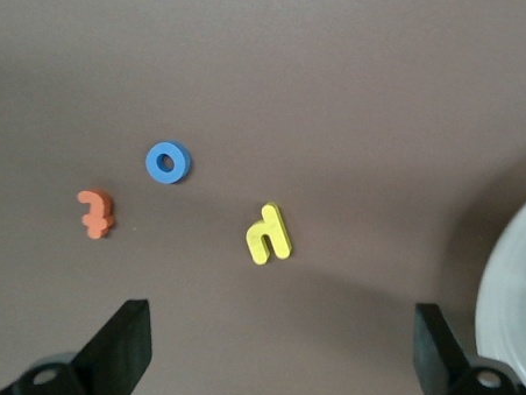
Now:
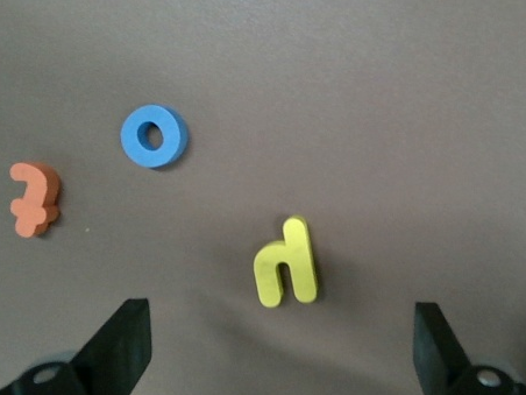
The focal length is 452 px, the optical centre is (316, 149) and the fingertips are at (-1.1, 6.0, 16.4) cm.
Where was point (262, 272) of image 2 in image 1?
[252, 242]
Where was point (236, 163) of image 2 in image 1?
[226, 172]
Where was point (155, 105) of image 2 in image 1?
[165, 142]
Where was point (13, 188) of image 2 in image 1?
[82, 207]
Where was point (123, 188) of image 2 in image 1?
[153, 198]
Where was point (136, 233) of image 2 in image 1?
[167, 227]
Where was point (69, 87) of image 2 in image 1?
[106, 134]
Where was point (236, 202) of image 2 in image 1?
[229, 198]
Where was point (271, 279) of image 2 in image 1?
[259, 245]
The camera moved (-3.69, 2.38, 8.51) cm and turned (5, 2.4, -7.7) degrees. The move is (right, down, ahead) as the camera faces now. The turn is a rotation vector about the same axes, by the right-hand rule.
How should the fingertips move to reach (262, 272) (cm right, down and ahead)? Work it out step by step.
In image 1: (252, 242)
Lens distortion: small
With the camera's turn undone = (252, 242) rotated by (-5, -2.4, 7.7) degrees = (216, 274)
Disparity in x = 216 - 262 = -46 px
Pixels from centre = 216 - 316 = -100 px
Depth = (focal length · move right - pixels from centre · move ahead) / disparity = (452 · (-3.69) - (-100) · 8.51) / (-46) = (-1667.88 - (-851)) / (-46) = -816.88 / (-46) = 17.8 cm
Right of the camera = (x - centre x) · depth / focal length = (262 - 316) · 17.8 / 452 = -2.1 cm
Down from the camera = (y - centre y) · depth / focal length = (272 - 149) · 17.8 / 452 = 4.8 cm
From the fingertips = (right, down, depth) - fingertips = (-2.1, 4.8, 17.8) - (-1.1, 6.0, 16.4) = (-1.0, -1.2, 1.4) cm
Between the fingers? no
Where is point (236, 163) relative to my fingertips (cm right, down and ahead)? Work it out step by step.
In image 1: (226, 172)
Lens distortion: small
With the camera's turn undone = (226, 172) rotated by (-5, -2.4, 7.7) degrees = (200, 198)
Disparity in x = 200 - 236 = -36 px
Pixels from centre = 200 - 316 = -116 px
Depth = (focal length · move right - pixels from centre · move ahead) / disparity = (452 · (-3.69) - (-116) · 8.51) / (-36) = (-1667.88 - (-987.16)) / (-36) = -680.72 / (-36) = 18.9 cm
Right of the camera = (x - centre x) · depth / focal length = (236 - 316) · 18.9 / 452 = -3.3 cm
Down from the camera = (y - centre y) · depth / focal length = (163 - 149) · 18.9 / 452 = 0.6 cm
From the fingertips = (right, down, depth) - fingertips = (-3.3, 0.6, 18.9) - (-1.1, 6.0, 16.4) = (-2.2, -5.4, 2.5) cm
Between the fingers? no
